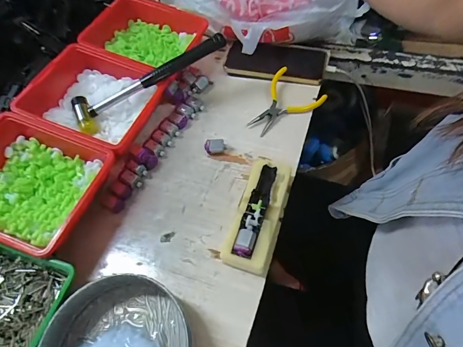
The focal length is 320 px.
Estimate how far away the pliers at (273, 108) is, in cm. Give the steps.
Edge pixels: (286, 68), (247, 125)
True size parallel to the image plane ~ 10.5 cm
Apparent size = sqrt((286 - 247)**2 + (125 - 68)**2) = 69 px
Depth = focal length * true size / apparent size = 320 * 10.5 / 69 = 48.7 cm
